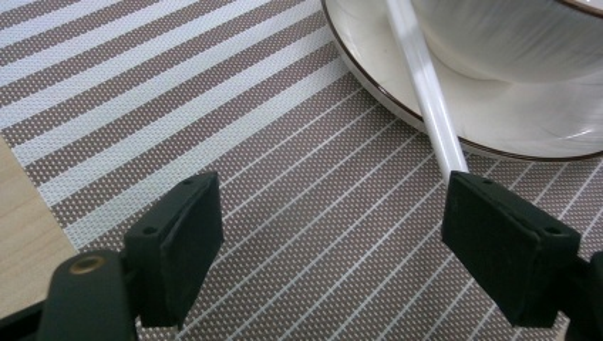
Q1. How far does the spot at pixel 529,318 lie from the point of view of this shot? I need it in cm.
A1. Approximately 6.9 cm.

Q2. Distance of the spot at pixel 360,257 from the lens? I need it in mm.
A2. Approximately 131 mm.

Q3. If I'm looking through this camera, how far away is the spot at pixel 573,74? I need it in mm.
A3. Approximately 124 mm.

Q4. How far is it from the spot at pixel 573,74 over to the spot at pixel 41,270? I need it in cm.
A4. Approximately 22.2 cm.

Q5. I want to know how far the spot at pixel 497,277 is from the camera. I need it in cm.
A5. Approximately 7.6 cm.

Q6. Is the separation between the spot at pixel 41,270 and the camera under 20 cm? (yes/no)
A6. Yes.

